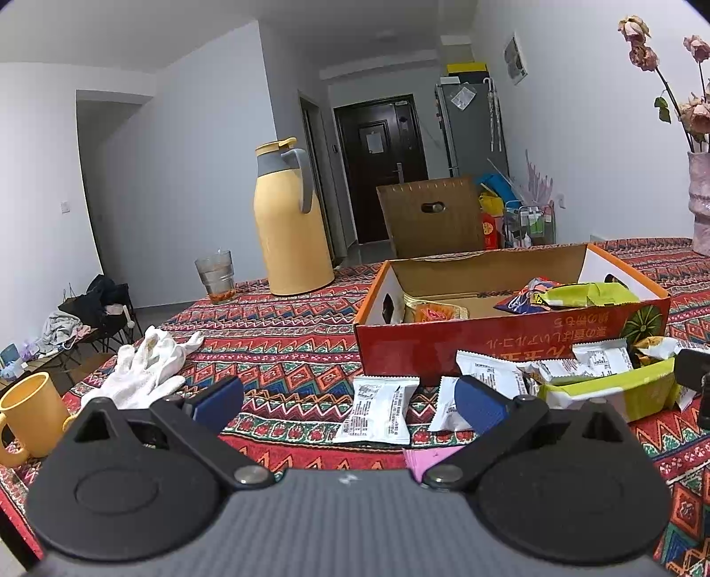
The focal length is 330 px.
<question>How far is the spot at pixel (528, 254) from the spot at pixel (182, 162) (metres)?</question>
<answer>Roughly 3.291 metres.</answer>
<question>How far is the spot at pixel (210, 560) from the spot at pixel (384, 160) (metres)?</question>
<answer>Roughly 5.044 metres.</answer>
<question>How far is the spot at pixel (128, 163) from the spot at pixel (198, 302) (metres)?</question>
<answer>Roughly 3.352 metres.</answer>
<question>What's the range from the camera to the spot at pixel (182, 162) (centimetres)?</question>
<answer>That's 279.4 centimetres.</answer>
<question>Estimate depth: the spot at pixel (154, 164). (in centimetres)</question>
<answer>The depth is 284.6 centimetres.</answer>
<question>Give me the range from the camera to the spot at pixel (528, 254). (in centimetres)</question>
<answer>Its depth is about 44.1 centimetres.</answer>
